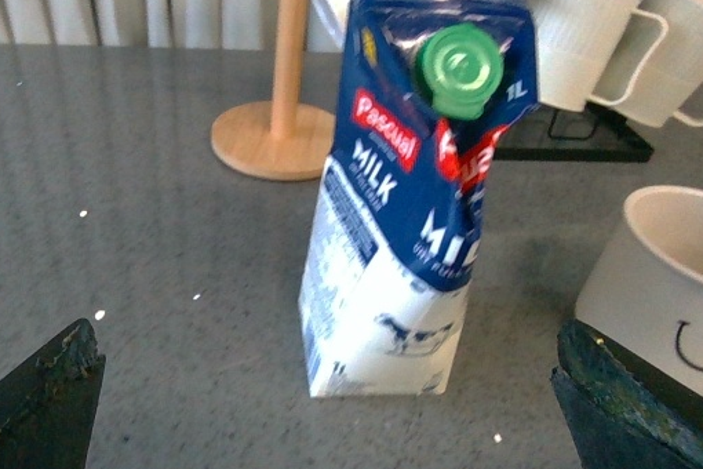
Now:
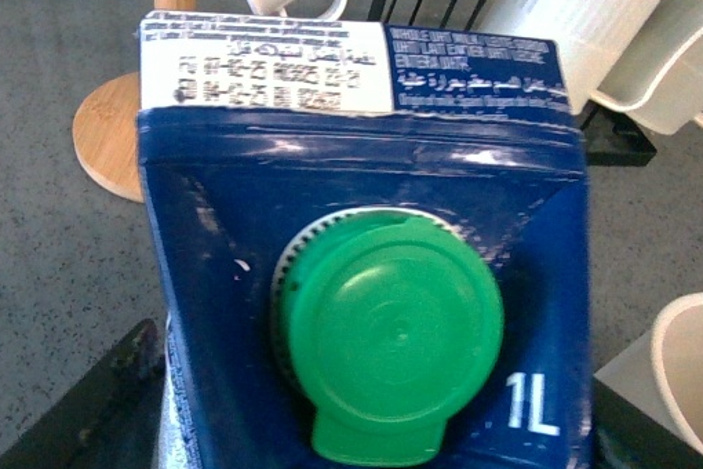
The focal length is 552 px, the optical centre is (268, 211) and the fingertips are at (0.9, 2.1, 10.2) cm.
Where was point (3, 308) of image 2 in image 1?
[179, 234]
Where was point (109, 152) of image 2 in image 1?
[239, 147]
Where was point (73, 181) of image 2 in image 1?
[214, 168]
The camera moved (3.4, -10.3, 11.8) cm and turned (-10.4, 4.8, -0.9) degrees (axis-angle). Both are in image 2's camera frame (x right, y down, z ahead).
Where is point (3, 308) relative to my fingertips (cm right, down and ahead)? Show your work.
In image 1: (179, 234)
Lens distortion: small
Without the rotation = (179, 234) rotated by (10.4, -4.8, 0.9) degrees = (130, 131)
Parallax in y = 131 − 308 = -177 px
Pixels from centre = 131 − 211 = -80 px
Depth = (focal length × move down − pixels from centre × move ahead) / parallax = (552 × (-10.3) − (-80) × 11.8) / (-177) = (-5685.6 − (-944)) / (-177) = -4741.6 / (-177) = 26.8 cm
Right of the camera = (x − centre x) × depth / focal length = (3 − 268) × 26.8 / 552 = -12.9 cm
Down from the camera = (y − centre y) × depth / focal length = (308 − 211) × 26.8 / 552 = 4.7 cm
Offset = (right, down, depth) − fingertips = (-12.9, 4.7, 26.8) − (0.9, 2.1, 10.2) = (-13.8, 2.6, 16.6) cm
Is that point where the fingertips would close? no
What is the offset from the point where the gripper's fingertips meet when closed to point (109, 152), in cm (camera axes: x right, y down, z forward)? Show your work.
In image 1: (239, 147)
Lens distortion: small
Without the rotation = (239, 147) rotated by (10.4, -4.8, 0.9) degrees = (192, 40)
Parallax in y = 40 − 152 = -112 px
Pixels from centre = 40 − 211 = -171 px
Depth = (focal length × move down − pixels from centre × move ahead) / parallax = (552 × (-10.3) − (-171) × 11.8) / (-112) = (-5685.6 − (-2017.8)) / (-112) = -3667.8 / (-112) = 32.7 cm
Right of the camera = (x − centre x) × depth / focal length = (109 − 268) × 32.7 / 552 = -9.4 cm
Down from the camera = (y − centre y) × depth / focal length = (152 − 211) × 32.7 / 552 = -3.5 cm
Offset = (right, down, depth) − fingertips = (-9.4, -3.5, 32.7) − (0.9, 2.1, 10.2) = (-10.3, -5.6, 22.5) cm
Is that point where the fingertips would close? no
